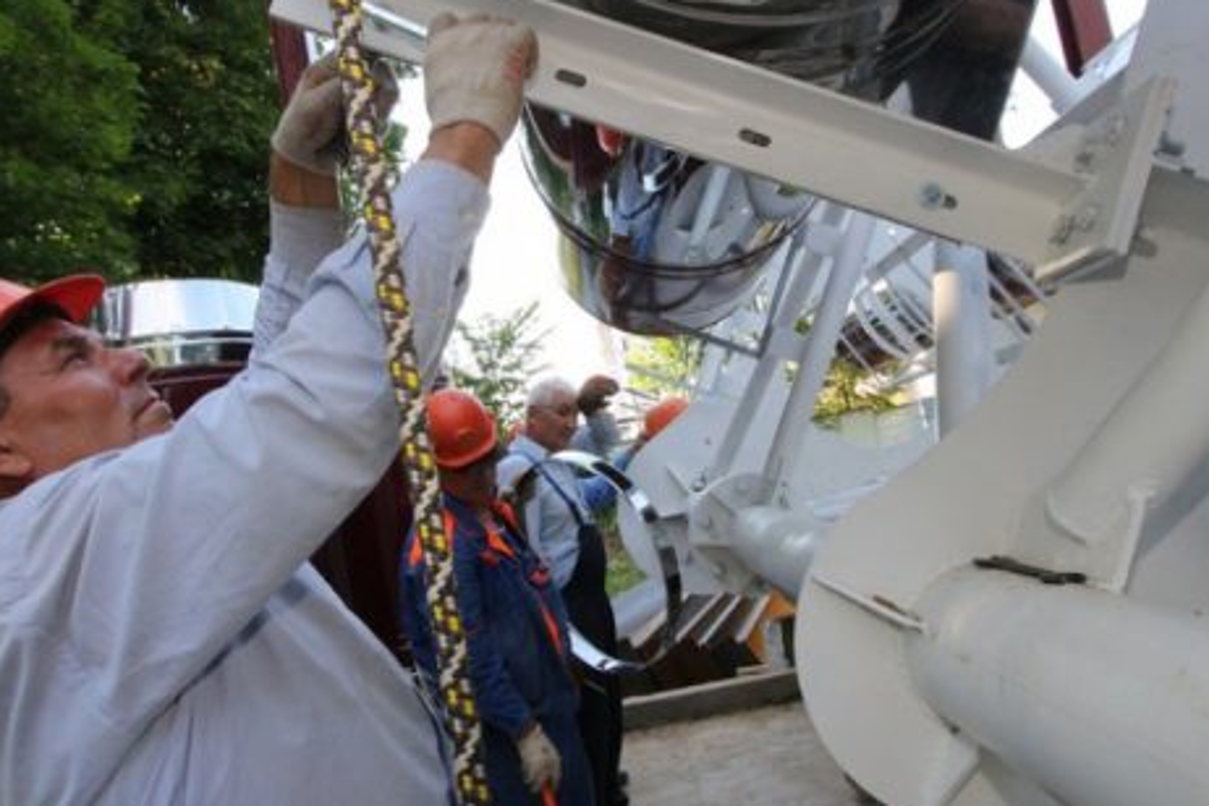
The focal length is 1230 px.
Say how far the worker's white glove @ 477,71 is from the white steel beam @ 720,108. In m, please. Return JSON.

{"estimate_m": 0.26}

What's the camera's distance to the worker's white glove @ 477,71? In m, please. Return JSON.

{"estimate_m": 1.12}

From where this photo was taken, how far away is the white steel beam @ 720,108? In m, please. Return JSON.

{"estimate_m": 1.24}

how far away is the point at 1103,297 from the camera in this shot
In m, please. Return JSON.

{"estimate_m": 1.27}

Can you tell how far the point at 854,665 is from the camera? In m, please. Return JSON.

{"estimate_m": 1.24}

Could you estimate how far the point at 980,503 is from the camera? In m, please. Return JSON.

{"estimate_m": 1.27}

